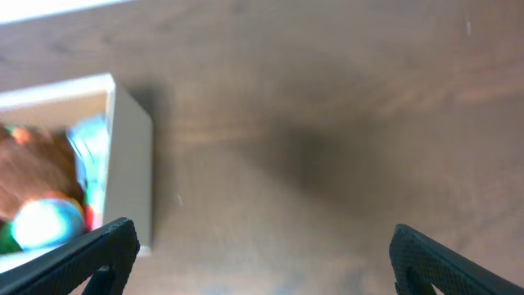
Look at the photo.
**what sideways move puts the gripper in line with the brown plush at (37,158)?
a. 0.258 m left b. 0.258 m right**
a

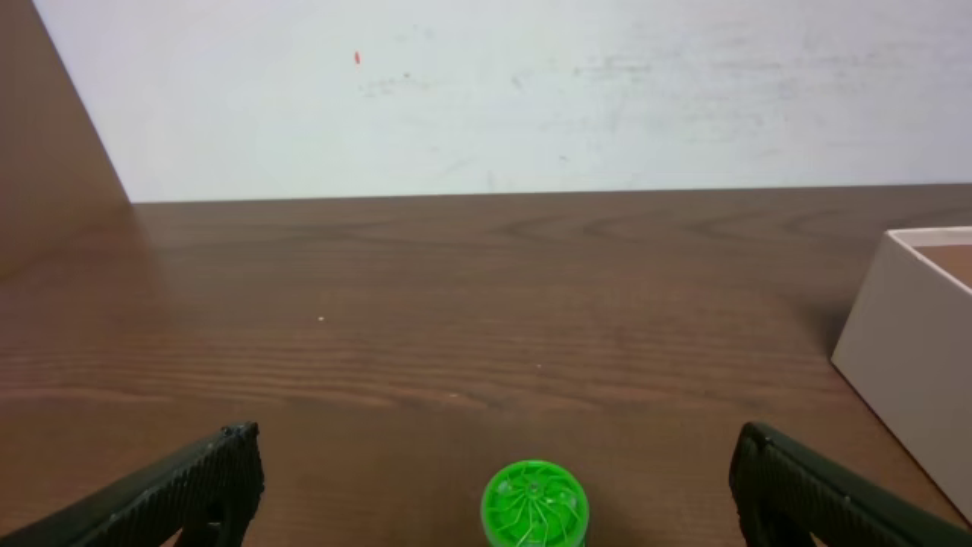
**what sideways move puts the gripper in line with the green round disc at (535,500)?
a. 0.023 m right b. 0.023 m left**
a

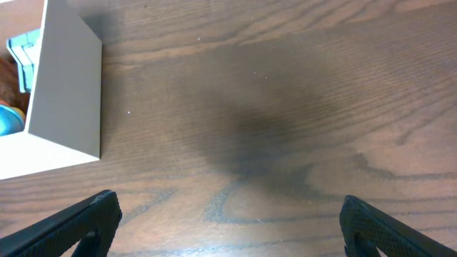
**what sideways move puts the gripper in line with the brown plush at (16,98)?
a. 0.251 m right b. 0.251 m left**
b

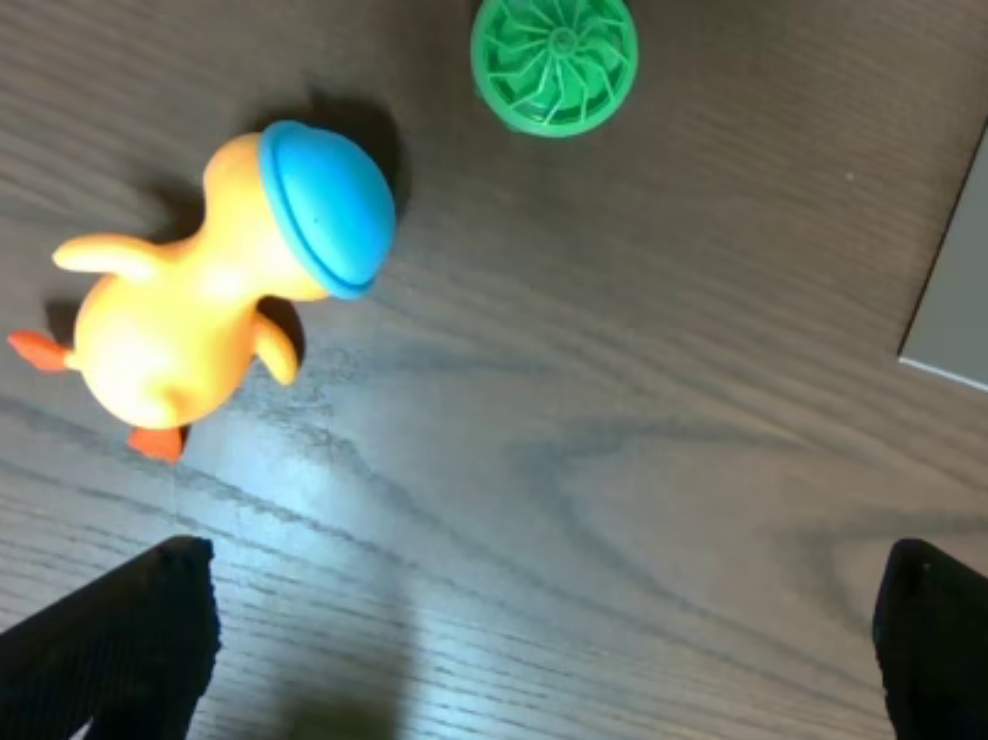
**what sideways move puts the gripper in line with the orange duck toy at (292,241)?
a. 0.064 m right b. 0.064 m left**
b

